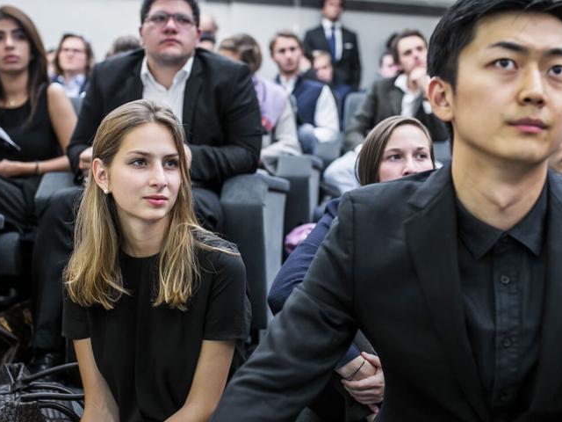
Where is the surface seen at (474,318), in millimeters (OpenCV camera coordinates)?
(248, 138, 1164)

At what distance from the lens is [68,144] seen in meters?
3.01

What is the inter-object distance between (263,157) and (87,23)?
15.1 feet

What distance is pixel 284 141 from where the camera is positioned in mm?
3909

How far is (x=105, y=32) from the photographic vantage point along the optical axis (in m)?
7.94

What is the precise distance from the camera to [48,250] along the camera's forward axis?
8.87ft

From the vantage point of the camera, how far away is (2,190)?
9.73ft

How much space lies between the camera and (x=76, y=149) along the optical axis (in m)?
2.93

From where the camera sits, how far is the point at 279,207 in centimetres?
309

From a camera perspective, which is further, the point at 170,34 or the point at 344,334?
the point at 170,34

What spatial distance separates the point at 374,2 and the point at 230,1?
1.30 metres

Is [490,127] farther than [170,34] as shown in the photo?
No

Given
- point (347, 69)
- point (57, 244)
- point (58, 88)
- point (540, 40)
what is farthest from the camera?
point (347, 69)

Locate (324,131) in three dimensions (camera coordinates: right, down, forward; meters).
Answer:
(0.24, -0.43, 4.90)

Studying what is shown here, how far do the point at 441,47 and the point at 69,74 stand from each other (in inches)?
169

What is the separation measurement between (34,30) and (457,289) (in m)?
2.60

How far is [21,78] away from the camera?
3334 millimetres

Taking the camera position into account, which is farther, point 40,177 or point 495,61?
point 40,177

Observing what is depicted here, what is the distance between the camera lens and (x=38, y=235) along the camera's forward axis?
2726 mm

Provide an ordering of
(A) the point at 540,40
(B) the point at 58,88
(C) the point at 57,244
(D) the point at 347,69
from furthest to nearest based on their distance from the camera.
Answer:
(D) the point at 347,69 > (B) the point at 58,88 > (C) the point at 57,244 > (A) the point at 540,40

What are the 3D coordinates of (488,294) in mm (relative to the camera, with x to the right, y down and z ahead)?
(270, 108, 1181)

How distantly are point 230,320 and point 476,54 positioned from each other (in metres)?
0.89

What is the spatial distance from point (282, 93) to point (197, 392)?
2.38 m
